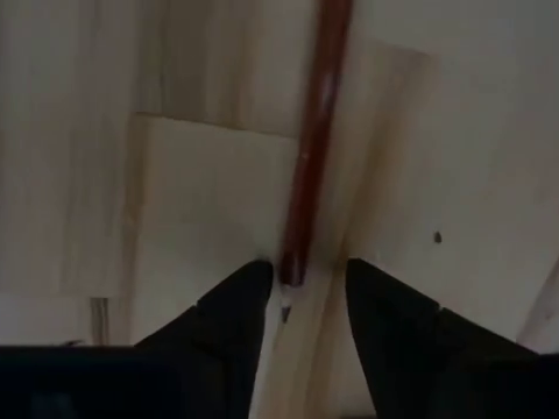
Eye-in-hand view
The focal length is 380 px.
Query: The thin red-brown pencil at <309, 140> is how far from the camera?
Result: 7.9 centimetres
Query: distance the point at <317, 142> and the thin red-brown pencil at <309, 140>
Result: 0.2 centimetres
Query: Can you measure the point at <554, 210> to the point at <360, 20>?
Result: 6.6 centimetres
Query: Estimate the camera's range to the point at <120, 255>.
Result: 8.7 centimetres
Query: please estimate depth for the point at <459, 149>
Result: 8.0 centimetres
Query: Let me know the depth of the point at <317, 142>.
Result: 7.9 centimetres
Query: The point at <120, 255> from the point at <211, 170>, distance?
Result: 2.9 centimetres
